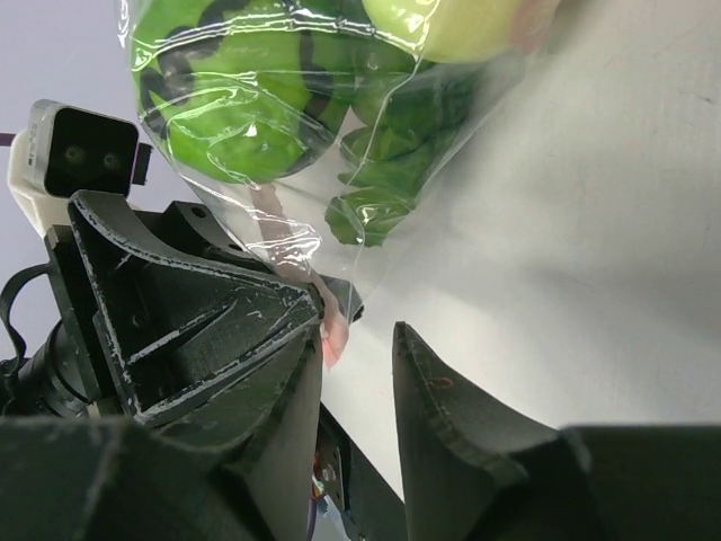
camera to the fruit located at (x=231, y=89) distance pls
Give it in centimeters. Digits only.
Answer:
13.7
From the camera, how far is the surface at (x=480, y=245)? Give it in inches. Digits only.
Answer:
7.3
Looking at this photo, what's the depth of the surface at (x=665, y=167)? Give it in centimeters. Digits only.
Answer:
11.6
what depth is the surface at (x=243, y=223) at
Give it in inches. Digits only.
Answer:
6.4
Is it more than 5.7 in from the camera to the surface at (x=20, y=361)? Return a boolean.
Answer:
true
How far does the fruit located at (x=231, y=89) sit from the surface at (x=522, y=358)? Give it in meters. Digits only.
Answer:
0.131
